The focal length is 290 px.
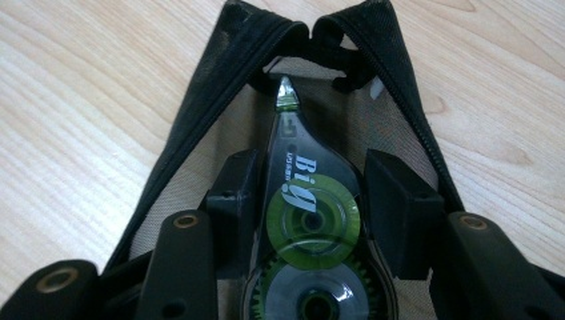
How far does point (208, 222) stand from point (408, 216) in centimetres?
4.9

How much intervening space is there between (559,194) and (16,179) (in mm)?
288

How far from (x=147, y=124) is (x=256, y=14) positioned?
0.097 m

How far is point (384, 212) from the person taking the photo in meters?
0.083

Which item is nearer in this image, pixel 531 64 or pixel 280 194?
pixel 280 194

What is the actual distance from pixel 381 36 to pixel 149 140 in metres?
0.130

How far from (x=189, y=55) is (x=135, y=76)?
0.111 feet

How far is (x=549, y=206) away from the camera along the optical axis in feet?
0.483

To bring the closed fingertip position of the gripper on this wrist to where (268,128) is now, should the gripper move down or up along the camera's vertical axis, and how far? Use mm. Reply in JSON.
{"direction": "up", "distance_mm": 24}

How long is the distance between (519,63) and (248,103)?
15.4cm

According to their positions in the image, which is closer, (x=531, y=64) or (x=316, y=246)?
(x=316, y=246)

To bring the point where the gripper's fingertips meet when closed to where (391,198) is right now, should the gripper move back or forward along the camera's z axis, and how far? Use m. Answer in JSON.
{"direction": "back", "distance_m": 0.033}

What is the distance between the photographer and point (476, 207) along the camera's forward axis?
0.148 meters

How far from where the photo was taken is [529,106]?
0.515 ft

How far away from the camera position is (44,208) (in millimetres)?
154

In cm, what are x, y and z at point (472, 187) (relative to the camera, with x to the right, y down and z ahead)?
(9.9, 1.4, 15.0)

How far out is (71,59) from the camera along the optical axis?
0.557 ft

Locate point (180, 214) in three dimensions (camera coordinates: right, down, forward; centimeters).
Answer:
(-2.5, 1.4, 7.3)

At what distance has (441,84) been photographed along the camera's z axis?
161mm

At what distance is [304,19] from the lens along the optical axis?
0.170 m

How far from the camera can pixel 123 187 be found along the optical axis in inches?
6.10

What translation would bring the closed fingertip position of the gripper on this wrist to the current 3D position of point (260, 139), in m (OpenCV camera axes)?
(-0.021, -0.018, 0.046)

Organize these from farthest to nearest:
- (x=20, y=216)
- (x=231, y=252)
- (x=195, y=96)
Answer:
(x=20, y=216) > (x=195, y=96) > (x=231, y=252)

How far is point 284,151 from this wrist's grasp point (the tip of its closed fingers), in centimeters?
2.8

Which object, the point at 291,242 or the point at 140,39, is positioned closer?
the point at 291,242

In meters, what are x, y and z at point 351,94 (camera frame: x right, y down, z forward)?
(0.038, -0.036, 0.161)

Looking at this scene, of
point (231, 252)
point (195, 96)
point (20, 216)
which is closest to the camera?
point (231, 252)
